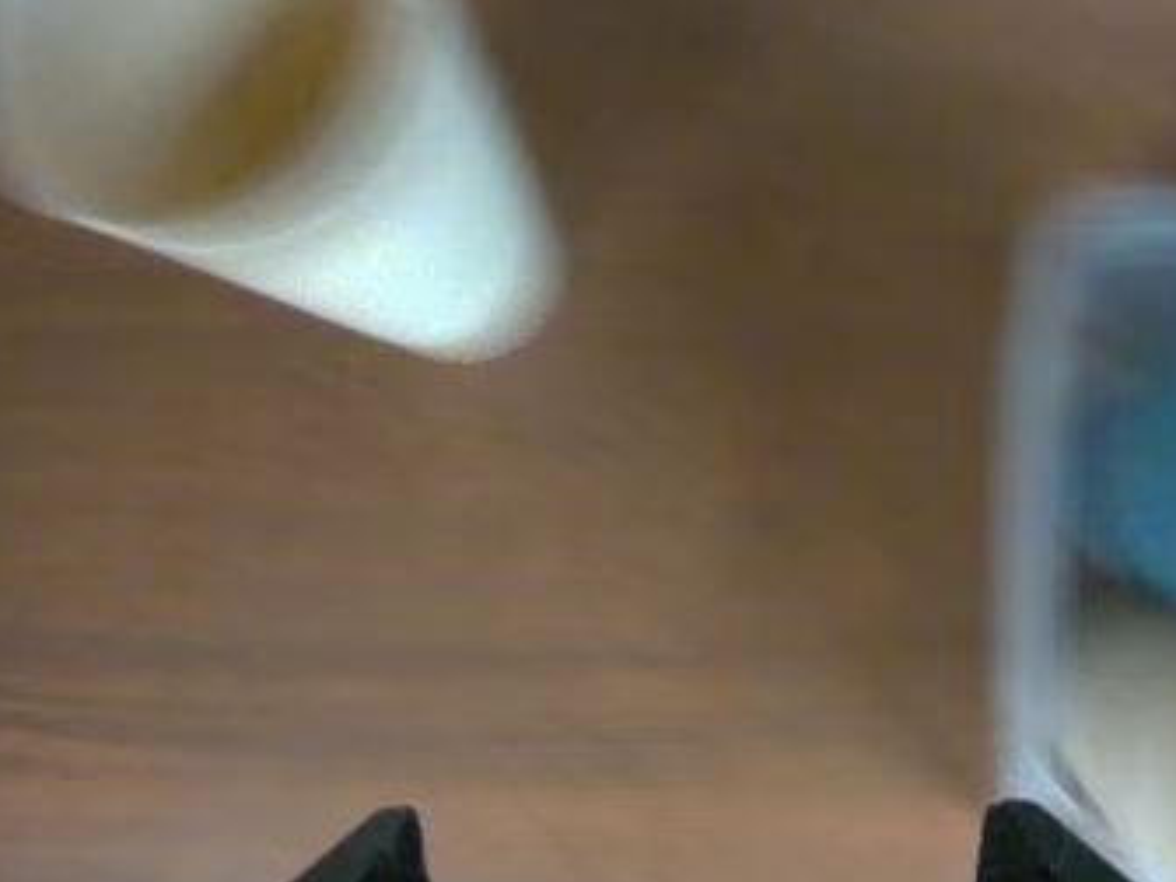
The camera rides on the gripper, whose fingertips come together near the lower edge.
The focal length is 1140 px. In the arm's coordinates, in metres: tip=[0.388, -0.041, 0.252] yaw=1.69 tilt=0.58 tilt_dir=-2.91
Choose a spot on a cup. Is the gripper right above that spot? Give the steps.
Cup: pixel (197, 61)
Where the gripper would land: (772, 671)
Offset right in the image ≈ -0.121 m
Offset up in the image ≈ 0.135 m
Image right, in the arm's axes = (cos(yaw), sin(yaw)) = (cos(1.69), sin(1.69)) = (-0.119, 0.993)
Image up, in the arm's axes = (-sin(yaw), cos(yaw)) = (-0.993, -0.119)
Move = offset right × image right + offset up × image up = -0.121 × (-0.119, 0.993) + 0.135 × (-0.993, -0.119) = (-0.120, -0.136) m
Goal = tip + move = (0.388, -0.041) + (-0.120, -0.136) = (0.268, -0.177) m
Distance to move = √((-0.120)² + (-0.136)²) = 0.181 m
Lined up (within 0.02 m)? 0.181 ≥ 0.02, so no
